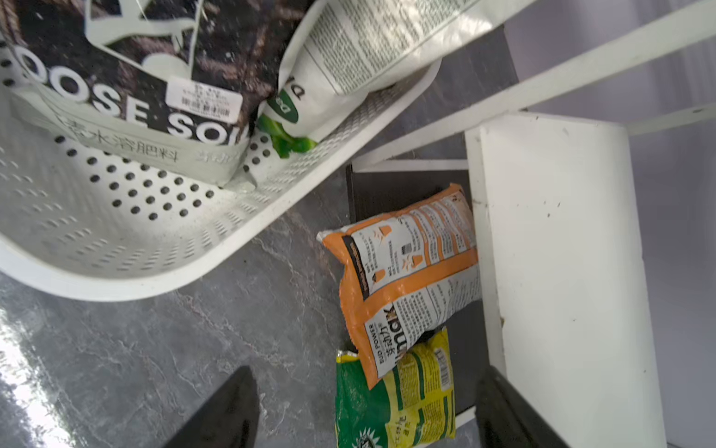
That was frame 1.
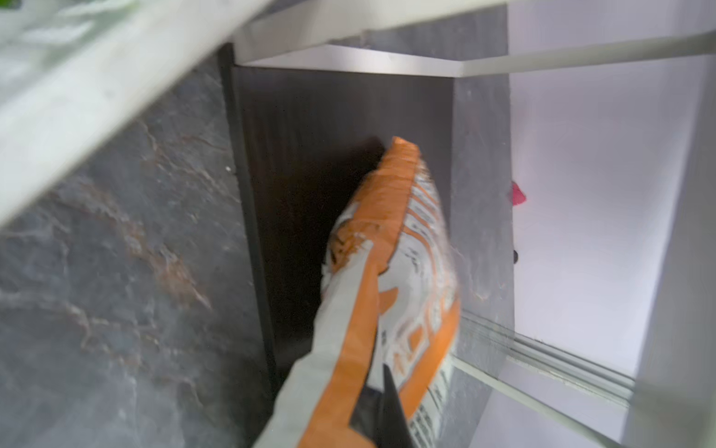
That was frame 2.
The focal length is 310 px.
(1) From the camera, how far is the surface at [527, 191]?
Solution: approx. 46.8 centimetres
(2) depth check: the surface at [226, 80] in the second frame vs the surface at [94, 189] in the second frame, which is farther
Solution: the surface at [226, 80] in the second frame
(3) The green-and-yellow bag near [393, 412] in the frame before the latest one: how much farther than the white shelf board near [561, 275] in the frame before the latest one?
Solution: approx. 8.0 centimetres
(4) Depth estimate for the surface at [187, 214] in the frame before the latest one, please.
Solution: approx. 25.6 centimetres
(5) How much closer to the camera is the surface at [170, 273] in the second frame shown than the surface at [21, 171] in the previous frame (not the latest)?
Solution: 6.3 centimetres
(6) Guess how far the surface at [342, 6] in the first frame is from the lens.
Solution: approx. 18.2 centimetres
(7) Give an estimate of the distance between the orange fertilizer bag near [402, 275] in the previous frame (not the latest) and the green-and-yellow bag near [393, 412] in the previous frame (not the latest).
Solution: approx. 11.5 centimetres
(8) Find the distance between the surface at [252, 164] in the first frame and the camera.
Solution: approx. 28.0 centimetres
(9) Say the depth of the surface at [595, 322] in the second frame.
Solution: approx. 51.9 centimetres
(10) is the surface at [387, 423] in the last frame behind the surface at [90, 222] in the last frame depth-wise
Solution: no
